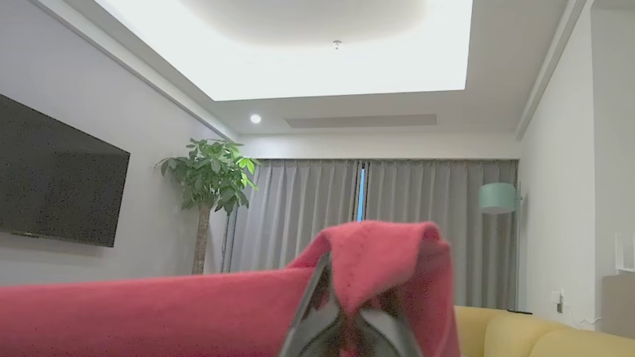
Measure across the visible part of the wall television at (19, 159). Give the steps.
Real span ~ 70.7 cm
Endpoints: (2, 231), (31, 109)
Span in pixels = sqrt((31 - 2)**2 + (231 - 109)**2) = 125 px
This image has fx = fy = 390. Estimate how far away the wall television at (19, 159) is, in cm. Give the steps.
Depth = focal length * real span / span in pixels = 390 * 70.7 / 125 = 220.6 cm
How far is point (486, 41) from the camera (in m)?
2.428
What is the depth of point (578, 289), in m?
1.787
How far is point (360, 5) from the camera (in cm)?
236.7
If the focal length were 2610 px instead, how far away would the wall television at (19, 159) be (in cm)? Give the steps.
Depth = focal length * real span / span in pixels = 2610 * 70.7 / 125 = 1476.2 cm
